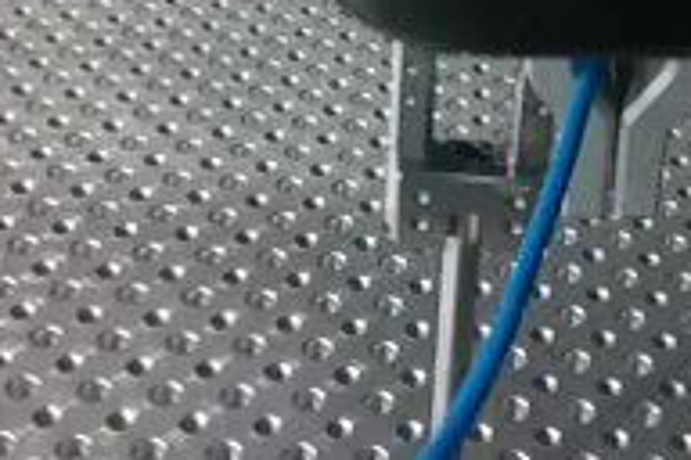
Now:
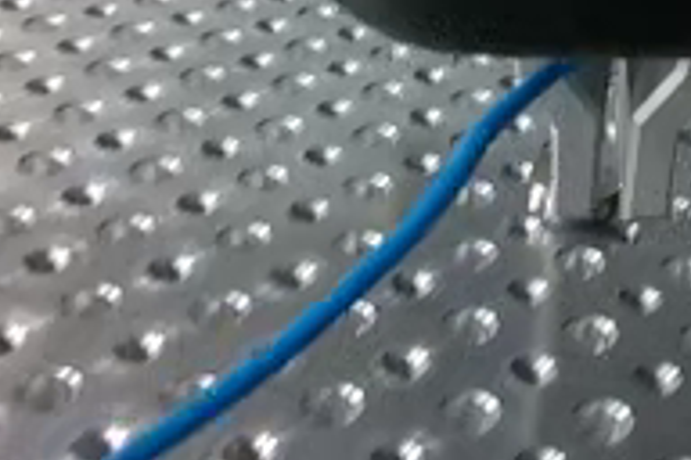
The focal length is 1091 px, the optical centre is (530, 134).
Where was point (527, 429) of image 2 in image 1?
out of view
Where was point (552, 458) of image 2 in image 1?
out of view
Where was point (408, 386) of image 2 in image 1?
out of view
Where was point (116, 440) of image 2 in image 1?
out of view
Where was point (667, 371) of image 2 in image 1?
out of view
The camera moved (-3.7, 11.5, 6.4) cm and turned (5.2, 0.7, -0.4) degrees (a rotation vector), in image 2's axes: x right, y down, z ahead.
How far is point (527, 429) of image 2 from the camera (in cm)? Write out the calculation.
Match in image 1: out of view, so can't triangulate
Depth by eye ≈ 16.1 cm
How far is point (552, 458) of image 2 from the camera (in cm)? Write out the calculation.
Match in image 1: out of view, so can't triangulate
Depth by eye ≈ 15.6 cm
